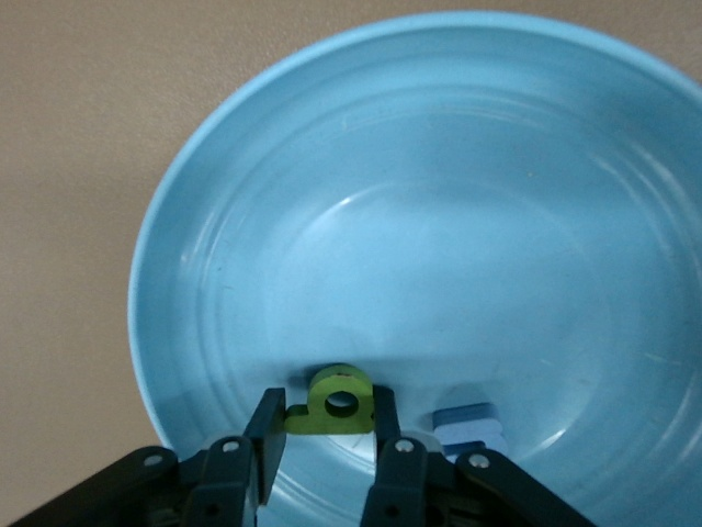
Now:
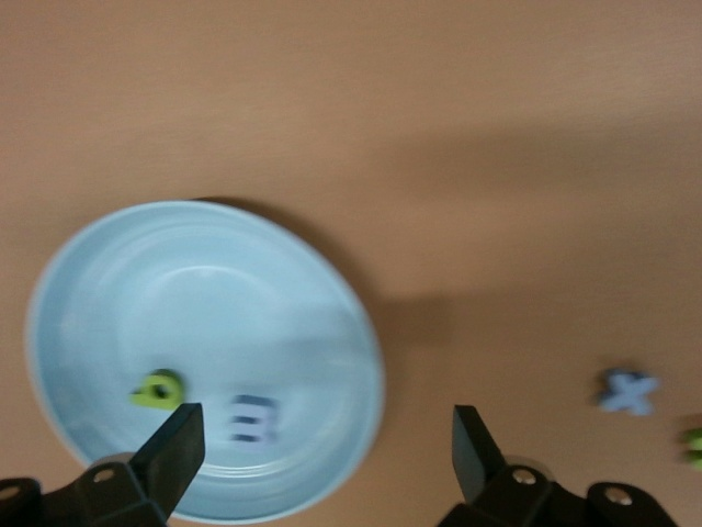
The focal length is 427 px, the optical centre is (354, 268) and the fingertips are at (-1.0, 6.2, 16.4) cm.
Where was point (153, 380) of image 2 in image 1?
[326, 385]
